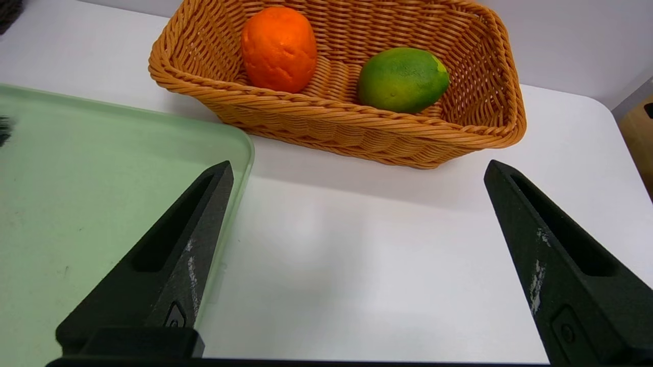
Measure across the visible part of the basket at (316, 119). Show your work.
Real size ≈ 28.7 cm
Edge pixels: (158, 84), (518, 84)
Apparent size = 518 - 158 = 360 px
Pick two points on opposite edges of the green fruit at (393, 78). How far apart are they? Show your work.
Real size ≈ 8.1 cm
Edge pixels: (361, 73), (447, 87)
Apparent size = sqrt((447 - 361)^2 + (87 - 73)^2) = 87 px
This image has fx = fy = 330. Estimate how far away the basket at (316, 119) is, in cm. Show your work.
Distance from the camera = focal length * real size / apparent size = 330 * 28.7 / 360 = 26.3 cm
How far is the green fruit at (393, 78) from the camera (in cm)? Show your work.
Distance from the camera = focal length * real size / apparent size = 330 * 8.1 / 87 = 30.7 cm
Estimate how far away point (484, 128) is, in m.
0.251
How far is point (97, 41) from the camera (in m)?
0.394
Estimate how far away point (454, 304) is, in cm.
26.8
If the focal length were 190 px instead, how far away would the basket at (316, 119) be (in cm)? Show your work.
Distance from the camera = focal length * real size / apparent size = 190 * 28.7 / 360 = 15.1 cm
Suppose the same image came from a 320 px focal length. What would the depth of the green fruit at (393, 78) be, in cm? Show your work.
Distance from the camera = focal length * real size / apparent size = 320 * 8.1 / 87 = 29.8 cm
